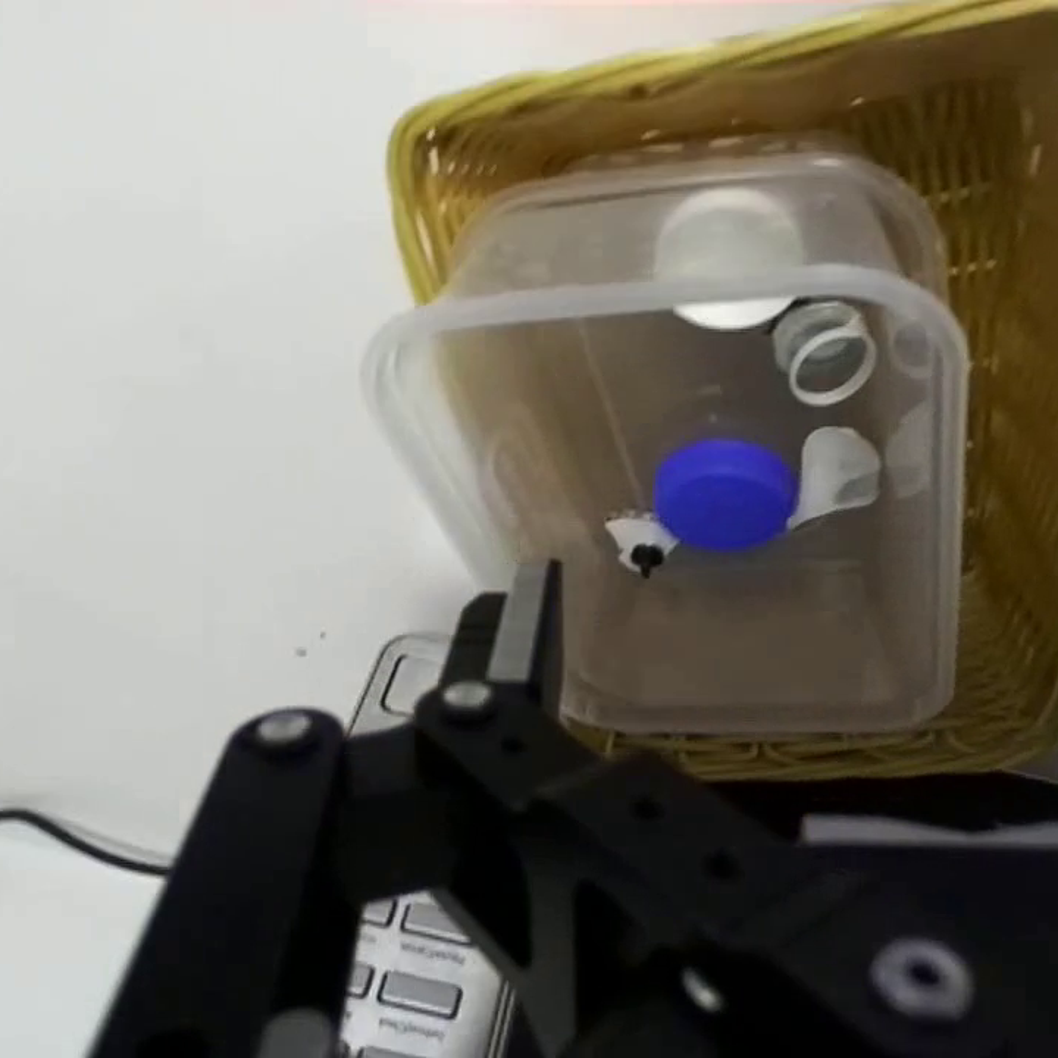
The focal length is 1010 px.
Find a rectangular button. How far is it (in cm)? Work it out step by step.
Pixel: (407, 989)
Edge pixels: (381, 985), (457, 1003)
Apparent size = sqrt((457 - 381)^2 + (1003 - 985)^2) = 78 px
Physical size ≈ 2.3 cm
Depth = focal length * physical size / apparent size = 1010 * 2.3 / 78 = 29.8 cm
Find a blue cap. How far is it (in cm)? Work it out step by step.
Pixel: (726, 482)
Edge pixels: (656, 495), (795, 495)
Apparent size = 795 - 656 = 139 px
Physical size ≈ 3.9 cm
Depth = focal length * physical size / apparent size = 1010 * 3.9 / 139 = 28.3 cm
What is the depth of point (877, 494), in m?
0.29
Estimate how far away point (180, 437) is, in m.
0.37
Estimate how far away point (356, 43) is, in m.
0.26
